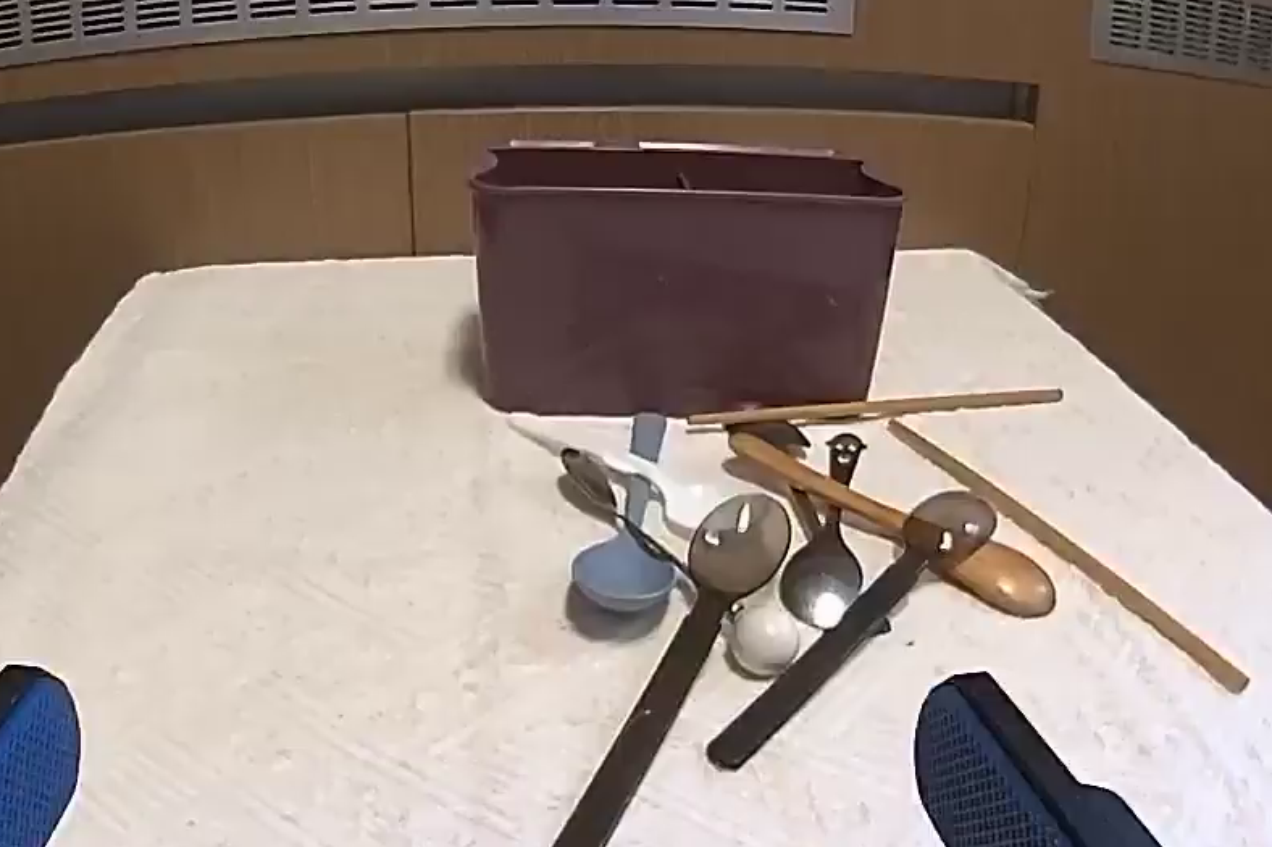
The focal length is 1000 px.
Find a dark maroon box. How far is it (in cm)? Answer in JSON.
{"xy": [646, 275], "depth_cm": 41.0}
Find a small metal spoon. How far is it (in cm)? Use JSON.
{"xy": [744, 538], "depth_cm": 31.9}
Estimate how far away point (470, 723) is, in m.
0.275
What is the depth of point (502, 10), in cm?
58.1
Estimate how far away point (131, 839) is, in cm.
23.3
